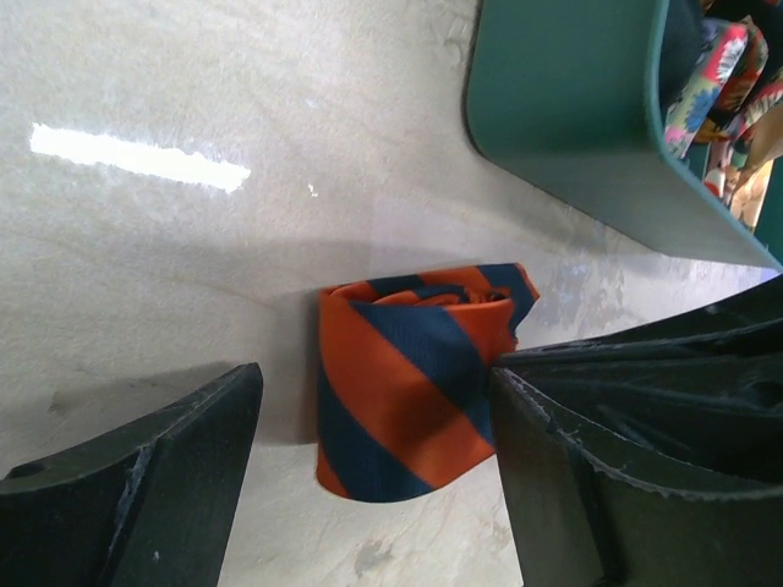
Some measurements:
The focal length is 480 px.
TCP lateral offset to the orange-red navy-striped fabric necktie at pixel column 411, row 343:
right by 0.5 inches
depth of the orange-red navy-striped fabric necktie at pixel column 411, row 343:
5.6 inches
